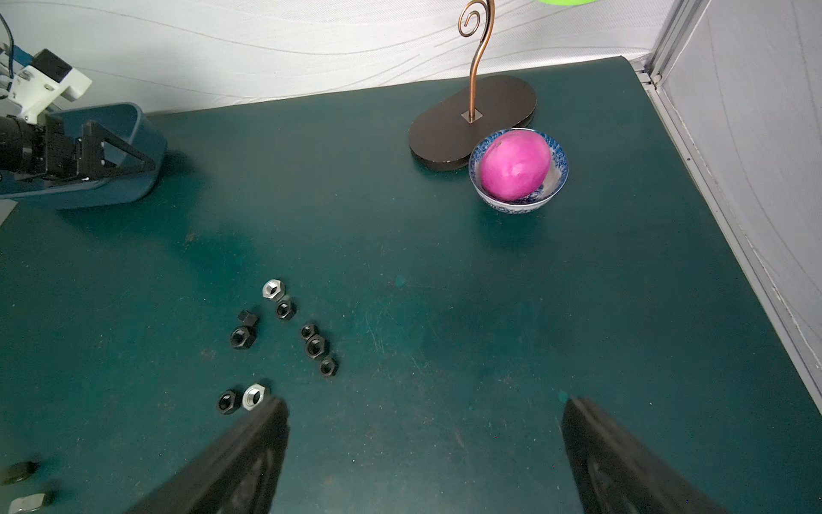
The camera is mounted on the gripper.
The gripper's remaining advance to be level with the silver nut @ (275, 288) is 10.2 inches.
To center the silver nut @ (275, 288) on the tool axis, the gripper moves 7.6 inches to the left and 4.9 inches down.
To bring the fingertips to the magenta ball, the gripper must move 4.3 inches to the right, 0.9 inches up and 11.0 inches forward.
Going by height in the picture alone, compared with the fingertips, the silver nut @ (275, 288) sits higher.
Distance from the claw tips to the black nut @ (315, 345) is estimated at 11.0 inches.
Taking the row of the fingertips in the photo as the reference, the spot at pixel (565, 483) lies below it.
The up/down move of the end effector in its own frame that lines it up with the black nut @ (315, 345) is 6.2 inches down.
